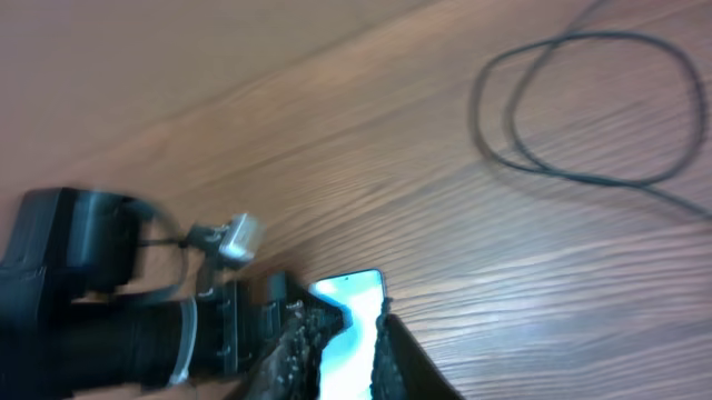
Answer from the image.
Q1. Identify whichever of the spot at (208, 122) and the spot at (340, 350) lies farther from the camera. Answer in a sentence.
A1. Of the spot at (208, 122) and the spot at (340, 350), the one sitting further away is the spot at (208, 122).

Q2. In this photo, does the spot at (580, 335) lie less than 12 centimeters from the point the shot was taken from? (yes/no)
A2. no

Q3. For the spot at (149, 207) and the spot at (433, 62), which is farther from the camera? Answer in a sentence.
A3. Of the spot at (149, 207) and the spot at (433, 62), the one with the larger depth is the spot at (433, 62).

Q4. Quick sanity check: the spot at (435, 197) more than 28 centimeters out from the camera? (yes/no)
A4. yes

Q5. Would you say the spot at (658, 169) sits under 20 centimeters away from the camera? (yes/no)
A5. no

